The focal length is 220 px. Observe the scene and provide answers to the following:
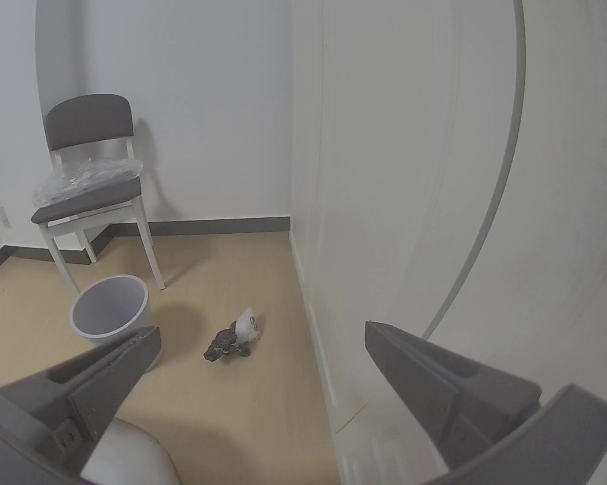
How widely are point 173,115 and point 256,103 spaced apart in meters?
0.40

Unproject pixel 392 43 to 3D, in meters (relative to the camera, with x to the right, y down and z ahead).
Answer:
(0.106, -0.204, 0.180)

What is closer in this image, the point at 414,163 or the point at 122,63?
the point at 414,163

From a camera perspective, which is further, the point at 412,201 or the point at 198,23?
the point at 198,23

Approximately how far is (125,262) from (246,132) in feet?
2.92

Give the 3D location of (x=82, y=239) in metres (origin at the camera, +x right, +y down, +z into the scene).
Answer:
(-1.067, 0.014, 0.764)

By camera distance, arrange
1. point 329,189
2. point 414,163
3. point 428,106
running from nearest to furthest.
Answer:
point 428,106, point 414,163, point 329,189

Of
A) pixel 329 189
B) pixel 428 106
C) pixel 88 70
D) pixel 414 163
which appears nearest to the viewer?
pixel 428 106

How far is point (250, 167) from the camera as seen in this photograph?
1041 mm

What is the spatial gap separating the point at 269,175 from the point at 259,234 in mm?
338

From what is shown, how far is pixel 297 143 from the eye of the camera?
0.71 metres

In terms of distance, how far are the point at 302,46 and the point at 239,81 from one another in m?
0.46

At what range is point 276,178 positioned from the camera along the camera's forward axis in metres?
1.10

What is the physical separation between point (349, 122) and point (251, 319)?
606mm

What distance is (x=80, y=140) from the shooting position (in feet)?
1.88

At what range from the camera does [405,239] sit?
0.23 meters

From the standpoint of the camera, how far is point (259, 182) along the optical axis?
109.4 cm

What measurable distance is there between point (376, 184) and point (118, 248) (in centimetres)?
131.3

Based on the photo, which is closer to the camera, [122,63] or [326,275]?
[326,275]

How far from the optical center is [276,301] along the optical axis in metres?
0.85

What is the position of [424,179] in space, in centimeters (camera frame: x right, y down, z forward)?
(11.1, -5.4, 18.9)

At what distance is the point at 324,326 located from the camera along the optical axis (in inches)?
20.80

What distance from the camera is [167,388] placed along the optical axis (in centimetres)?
50.7
